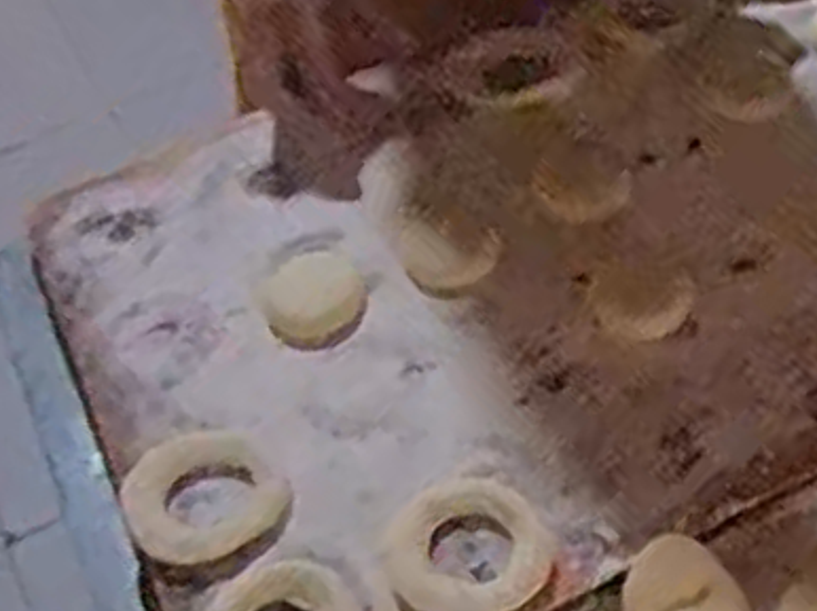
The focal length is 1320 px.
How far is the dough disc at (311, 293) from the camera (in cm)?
75.9
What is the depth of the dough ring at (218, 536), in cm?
67.5
